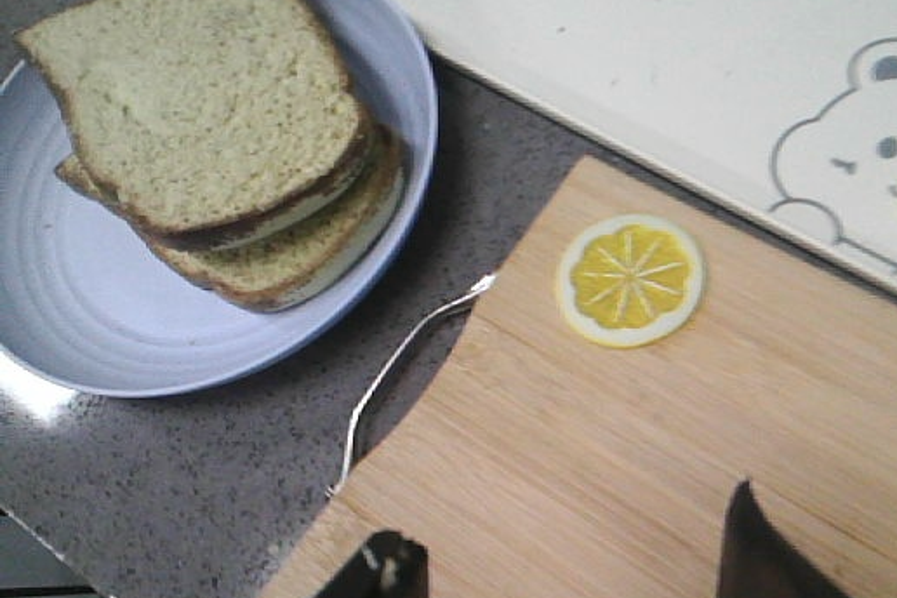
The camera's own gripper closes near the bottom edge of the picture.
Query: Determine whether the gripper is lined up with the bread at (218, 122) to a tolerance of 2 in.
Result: no
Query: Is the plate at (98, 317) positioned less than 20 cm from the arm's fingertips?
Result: no
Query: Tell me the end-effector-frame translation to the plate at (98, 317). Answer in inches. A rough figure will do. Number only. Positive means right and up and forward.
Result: [-8, -2, 11]
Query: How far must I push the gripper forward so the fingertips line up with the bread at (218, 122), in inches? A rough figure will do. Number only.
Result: 10
